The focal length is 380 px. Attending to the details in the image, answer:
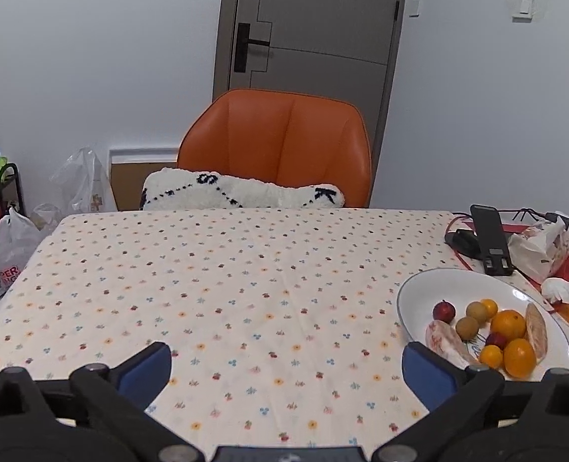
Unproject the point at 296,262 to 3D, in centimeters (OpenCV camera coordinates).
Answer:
(1.5, 4.0, 47.1)

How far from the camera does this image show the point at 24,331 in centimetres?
29.6

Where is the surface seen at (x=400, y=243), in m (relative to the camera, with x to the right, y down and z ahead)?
(0.173, 0.017, 0.544)

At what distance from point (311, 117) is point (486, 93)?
2.429 ft

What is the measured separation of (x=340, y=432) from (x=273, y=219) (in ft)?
1.229

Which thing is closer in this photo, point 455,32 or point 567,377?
point 567,377

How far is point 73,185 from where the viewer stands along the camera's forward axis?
1.414 m

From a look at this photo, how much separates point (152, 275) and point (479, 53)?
1.350m

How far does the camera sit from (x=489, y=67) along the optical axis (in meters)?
1.107

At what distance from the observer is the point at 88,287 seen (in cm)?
37.5

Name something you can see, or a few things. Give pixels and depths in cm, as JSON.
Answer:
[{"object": "orange chair", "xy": [277, 147], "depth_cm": 92.6}, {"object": "white plate", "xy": [423, 288], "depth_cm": 39.3}]

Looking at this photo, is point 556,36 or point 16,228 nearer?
point 556,36

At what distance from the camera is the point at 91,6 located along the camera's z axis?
129.6cm

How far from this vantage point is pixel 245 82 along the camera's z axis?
5.354 feet

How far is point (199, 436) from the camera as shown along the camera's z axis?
236 mm

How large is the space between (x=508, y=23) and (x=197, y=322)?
1.332 meters

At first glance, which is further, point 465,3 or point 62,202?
point 62,202

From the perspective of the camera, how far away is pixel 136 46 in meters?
1.445
